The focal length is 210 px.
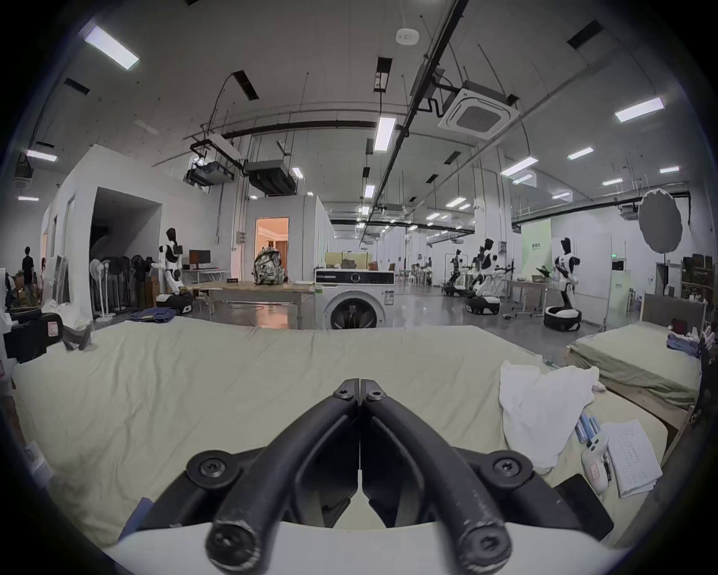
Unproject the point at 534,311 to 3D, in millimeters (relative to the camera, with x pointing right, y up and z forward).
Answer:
(4123, -562, 3853)

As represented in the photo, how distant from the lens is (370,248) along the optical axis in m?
7.82

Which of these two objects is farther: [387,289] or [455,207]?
[455,207]

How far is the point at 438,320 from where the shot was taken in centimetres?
363.1

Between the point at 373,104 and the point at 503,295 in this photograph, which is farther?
the point at 503,295

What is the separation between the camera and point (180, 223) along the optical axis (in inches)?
156.18

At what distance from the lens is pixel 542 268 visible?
282.6 centimetres

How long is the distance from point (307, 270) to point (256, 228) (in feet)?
7.13

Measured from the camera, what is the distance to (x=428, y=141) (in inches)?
226.49

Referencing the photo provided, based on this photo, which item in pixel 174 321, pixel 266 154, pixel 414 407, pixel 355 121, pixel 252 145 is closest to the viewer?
pixel 414 407

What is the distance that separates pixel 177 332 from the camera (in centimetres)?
73.2

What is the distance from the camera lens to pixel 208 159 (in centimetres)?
414.2

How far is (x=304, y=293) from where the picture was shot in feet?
4.51

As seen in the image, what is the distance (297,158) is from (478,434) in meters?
8.77

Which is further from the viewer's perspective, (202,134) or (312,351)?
(202,134)

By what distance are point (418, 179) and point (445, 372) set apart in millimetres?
8847

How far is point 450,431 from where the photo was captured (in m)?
0.33

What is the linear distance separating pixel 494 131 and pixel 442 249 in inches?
197.69

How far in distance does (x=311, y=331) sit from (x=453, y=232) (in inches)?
303.89

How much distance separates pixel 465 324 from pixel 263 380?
3500mm

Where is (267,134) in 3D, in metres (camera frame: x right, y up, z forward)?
(-2.848, 4.795, 5.132)

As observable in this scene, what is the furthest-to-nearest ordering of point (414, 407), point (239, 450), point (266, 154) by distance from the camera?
point (266, 154), point (414, 407), point (239, 450)

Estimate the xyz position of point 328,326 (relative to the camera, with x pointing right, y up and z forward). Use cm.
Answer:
(-22.7, -29.1, 157.5)
